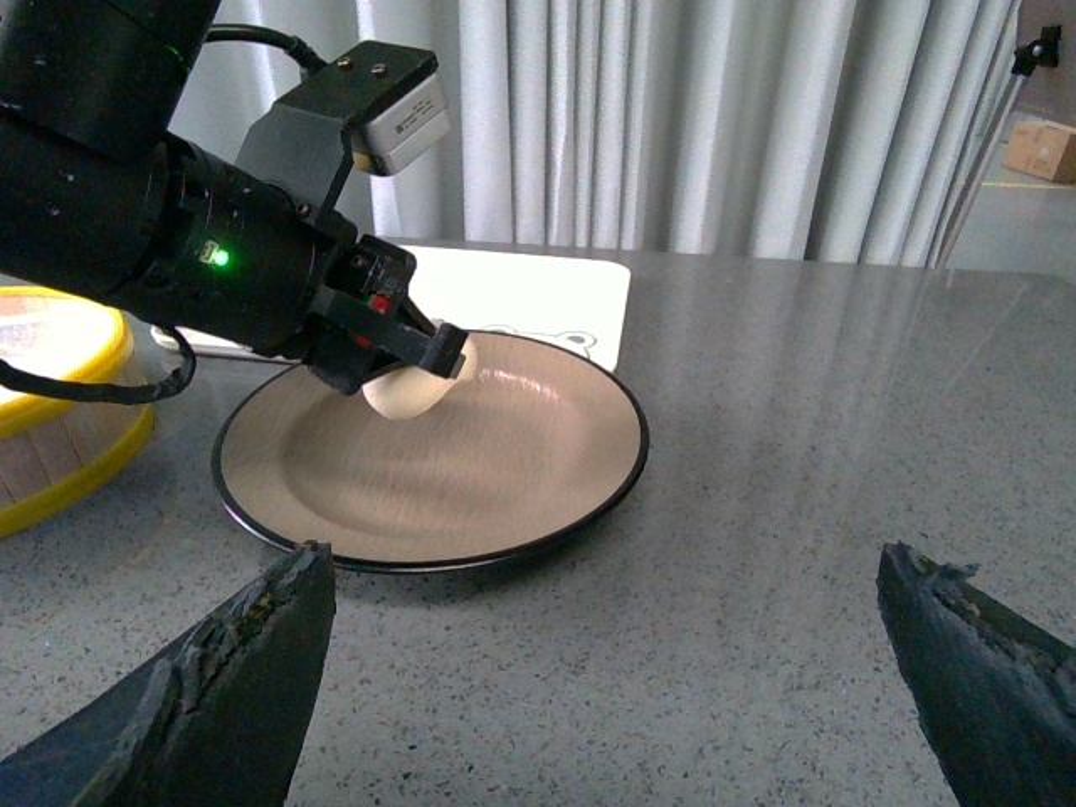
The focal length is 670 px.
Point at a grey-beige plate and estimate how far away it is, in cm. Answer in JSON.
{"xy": [532, 446], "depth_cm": 37.7}
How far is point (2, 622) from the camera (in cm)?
29.2
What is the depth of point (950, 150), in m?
0.68
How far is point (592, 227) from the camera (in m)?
0.77
